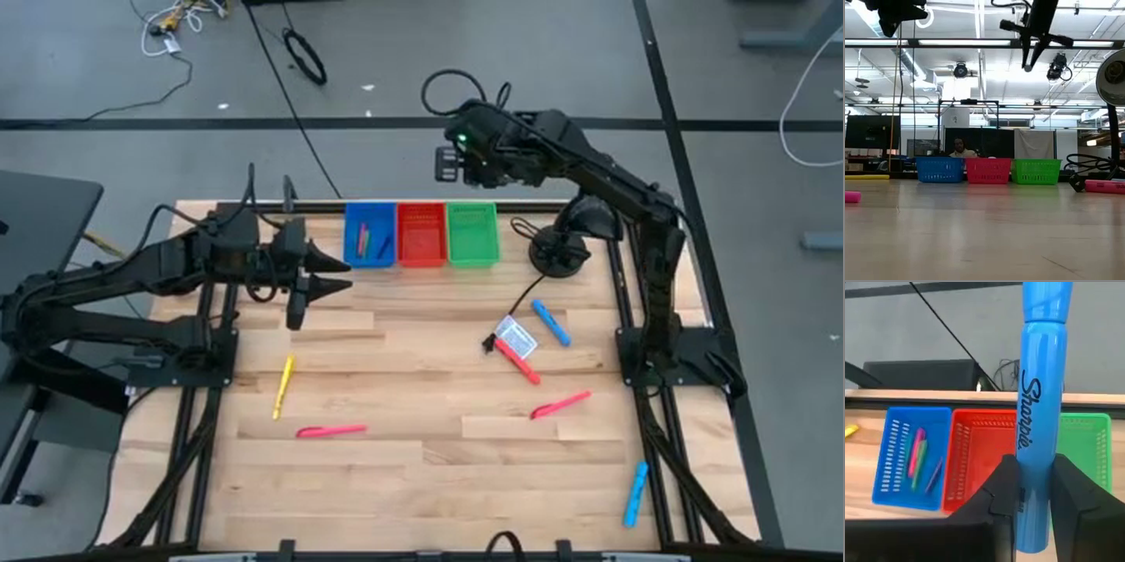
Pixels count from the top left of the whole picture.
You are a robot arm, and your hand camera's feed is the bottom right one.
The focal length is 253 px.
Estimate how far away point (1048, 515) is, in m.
0.10
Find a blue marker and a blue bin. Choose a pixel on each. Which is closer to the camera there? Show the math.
Blue marker: pixel (1040, 415), depth ≈ 9.5 cm
Blue bin: pixel (915, 457), depth ≈ 43.5 cm
Comparison: 9.5 < 43.5
Closer: blue marker
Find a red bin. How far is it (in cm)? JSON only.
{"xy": [985, 457], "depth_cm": 41.6}
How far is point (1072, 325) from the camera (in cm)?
137.4
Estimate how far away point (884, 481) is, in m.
0.40
